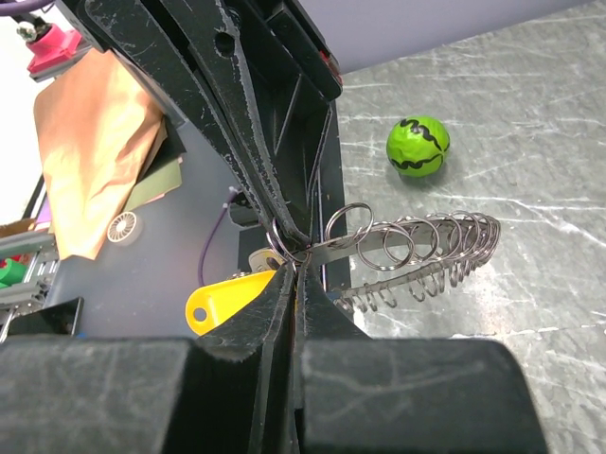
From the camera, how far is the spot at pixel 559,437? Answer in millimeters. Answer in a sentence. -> Along the camera's viewing axis, the spot at pixel 559,437 is 338 millimeters out.
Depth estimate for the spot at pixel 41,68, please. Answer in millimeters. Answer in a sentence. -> The estimated depth of the spot at pixel 41,68 from the camera is 1108 millimeters.
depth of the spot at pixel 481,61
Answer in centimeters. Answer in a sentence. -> The camera is separated from the spot at pixel 481,61 by 60.6 centimeters.
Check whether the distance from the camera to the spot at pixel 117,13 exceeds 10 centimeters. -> Yes
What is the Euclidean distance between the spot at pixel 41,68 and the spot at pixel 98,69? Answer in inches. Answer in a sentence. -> The vector from the spot at pixel 41,68 to the spot at pixel 98,69 has a length of 19.4 inches.
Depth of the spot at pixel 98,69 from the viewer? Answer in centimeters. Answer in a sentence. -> The distance between the lens and the spot at pixel 98,69 is 79.4 centimeters.
